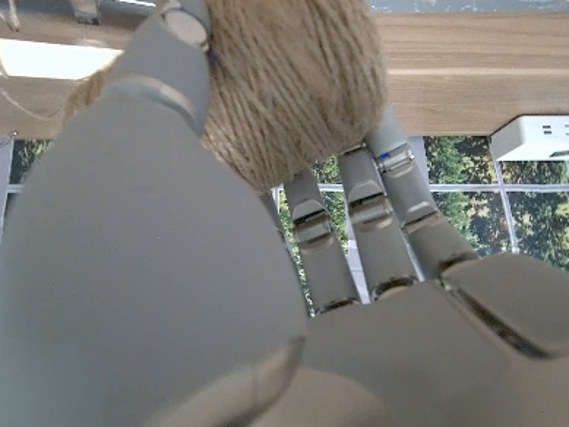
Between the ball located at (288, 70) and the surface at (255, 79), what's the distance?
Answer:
roughly 0.011 metres
